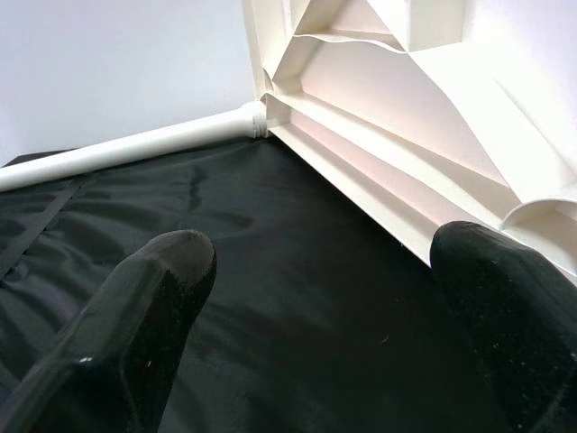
**How far into the scene is the point at x=274, y=205, counting from the camera, in cm? A rough figure will do. Use a full sentence.**
The camera's distance to the point at x=274, y=205 comes out to 35 centimeters.

**Looking at this photo, is the point at x=54, y=300 or the point at x=520, y=101 farther from where the picture was taken? Use a full sentence.**
Of the point at x=54, y=300 and the point at x=520, y=101, the more remote from the camera is the point at x=54, y=300.

**Need depth of the point at x=93, y=266 from the camera. In cm, please. A rough figure will do. Use a full sentence.**
In this image, the depth of the point at x=93, y=266 is roughly 30 centimeters.

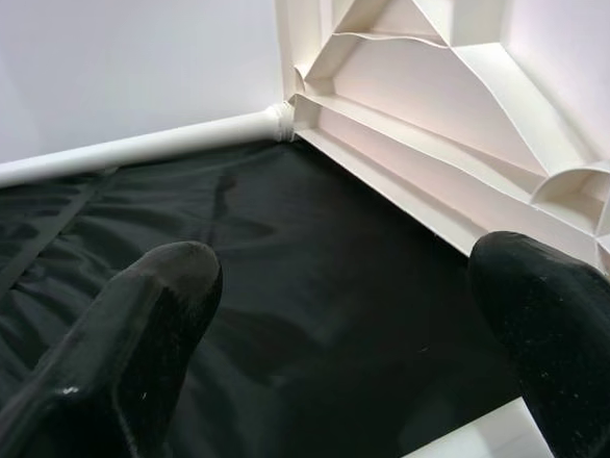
**How far into the scene is the point at x=291, y=20, counting from the camera, in cm? A rough figure will do. Use a full sentence.**
The camera's distance to the point at x=291, y=20 comes out to 53 centimeters.

**Looking at this photo, is the point at x=367, y=107 or the point at x=276, y=145 farther from where the picture was taken? Use a full sentence.**
Of the point at x=367, y=107 and the point at x=276, y=145, the more remote from the camera is the point at x=276, y=145.

**Need depth of the point at x=303, y=173 from the camera. In cm, please. A rough figure will do. Use a full sentence.**
In this image, the depth of the point at x=303, y=173 is roughly 45 centimeters.

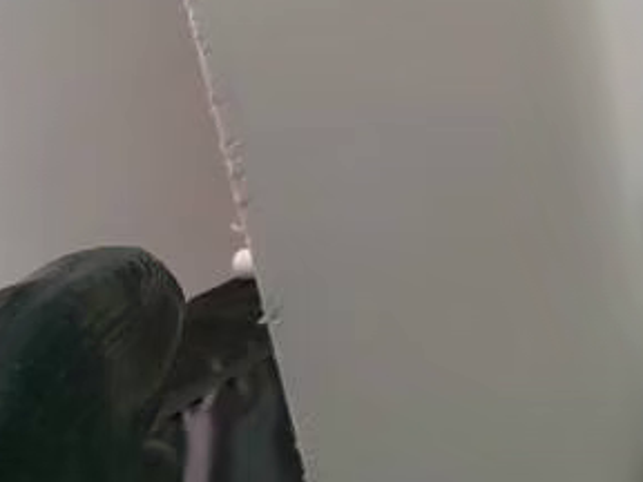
**How far into the scene is the point at x=300, y=304, counting from the camera, in cm? A rough figure will do. Use a full sentence.**
The camera's distance to the point at x=300, y=304 comes out to 9 centimeters.

**Need depth of the point at x=329, y=139 from the camera. In cm, please. A rough figure will do. Use a full sentence.**
In this image, the depth of the point at x=329, y=139 is roughly 8 centimeters.

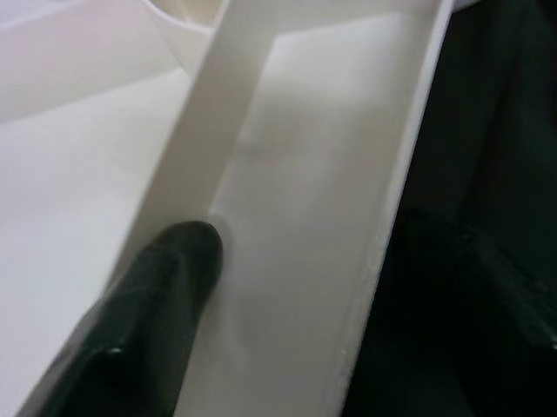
**How far into the scene is the point at x=306, y=245, counting from the camera, in cm? A rough figure will do. Use a full sentence.**
The camera's distance to the point at x=306, y=245 comes out to 10 centimeters.

**Need depth of the point at x=466, y=208 from the camera. In cm, please. A rough figure will do. Use a full sentence.**
In this image, the depth of the point at x=466, y=208 is roughly 10 centimeters.

